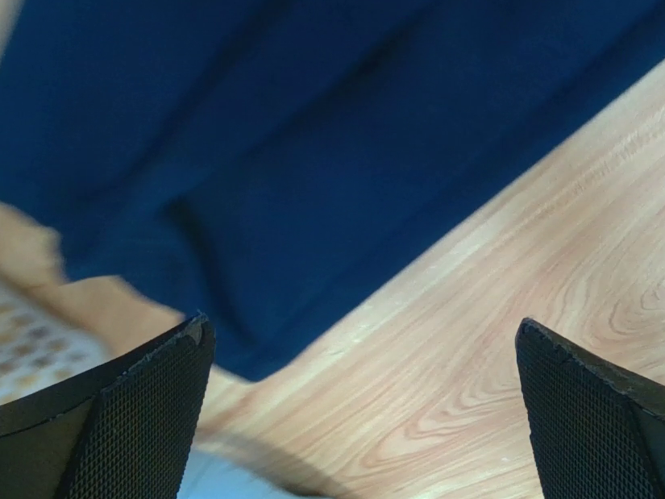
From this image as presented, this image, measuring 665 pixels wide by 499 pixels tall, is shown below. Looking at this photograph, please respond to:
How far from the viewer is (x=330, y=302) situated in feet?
0.81

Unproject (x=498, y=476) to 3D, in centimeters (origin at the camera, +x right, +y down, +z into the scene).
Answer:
(9.8, 13.4, 29.7)

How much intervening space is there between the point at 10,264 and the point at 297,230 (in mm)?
162

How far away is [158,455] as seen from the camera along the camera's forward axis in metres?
0.11

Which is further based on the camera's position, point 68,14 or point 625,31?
point 68,14

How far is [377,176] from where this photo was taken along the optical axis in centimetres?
20.6

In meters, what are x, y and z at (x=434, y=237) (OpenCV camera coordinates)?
(0.043, -0.005, 0.216)

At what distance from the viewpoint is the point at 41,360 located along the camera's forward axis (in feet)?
0.85

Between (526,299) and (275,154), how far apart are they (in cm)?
12.4

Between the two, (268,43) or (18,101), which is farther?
(18,101)

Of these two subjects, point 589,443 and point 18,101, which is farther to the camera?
point 18,101

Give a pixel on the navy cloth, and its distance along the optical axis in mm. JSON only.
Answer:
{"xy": [326, 115], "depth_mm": 197}

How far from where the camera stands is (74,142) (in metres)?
0.23

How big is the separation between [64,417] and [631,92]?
0.601 feet

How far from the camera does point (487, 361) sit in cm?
24.9

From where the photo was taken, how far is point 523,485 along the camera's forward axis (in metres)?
0.30

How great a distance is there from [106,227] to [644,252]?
0.23m

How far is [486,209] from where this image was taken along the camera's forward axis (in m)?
0.20
